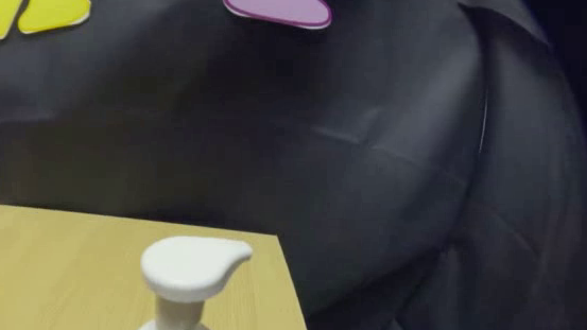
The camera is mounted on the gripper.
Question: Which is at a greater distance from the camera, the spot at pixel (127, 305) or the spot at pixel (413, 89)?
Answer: The spot at pixel (413, 89).

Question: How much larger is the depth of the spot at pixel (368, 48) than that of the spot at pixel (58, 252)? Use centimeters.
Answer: Approximately 16 centimetres.

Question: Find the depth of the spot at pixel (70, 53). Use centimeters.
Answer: Approximately 50 centimetres.

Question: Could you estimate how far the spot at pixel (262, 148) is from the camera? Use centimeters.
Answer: Approximately 62 centimetres.

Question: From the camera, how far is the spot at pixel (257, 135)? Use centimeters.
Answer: Approximately 61 centimetres.

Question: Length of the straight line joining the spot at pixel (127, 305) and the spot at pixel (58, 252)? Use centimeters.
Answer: Approximately 19 centimetres.

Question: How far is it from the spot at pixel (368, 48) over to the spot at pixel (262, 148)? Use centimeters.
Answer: Approximately 29 centimetres.

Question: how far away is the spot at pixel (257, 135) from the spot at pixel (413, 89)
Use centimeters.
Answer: Approximately 32 centimetres.

